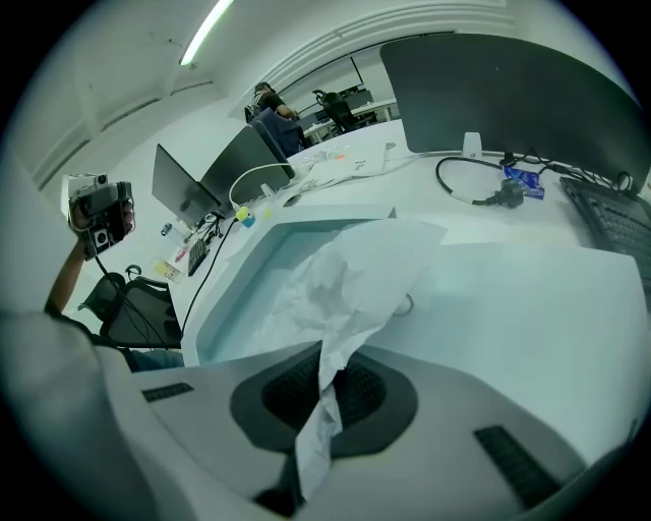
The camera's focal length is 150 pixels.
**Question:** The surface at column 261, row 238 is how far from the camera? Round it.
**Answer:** Somewhere near 24cm.

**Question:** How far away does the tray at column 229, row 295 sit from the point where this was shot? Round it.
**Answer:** Close to 22cm.

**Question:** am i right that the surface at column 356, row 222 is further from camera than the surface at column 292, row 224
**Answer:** No

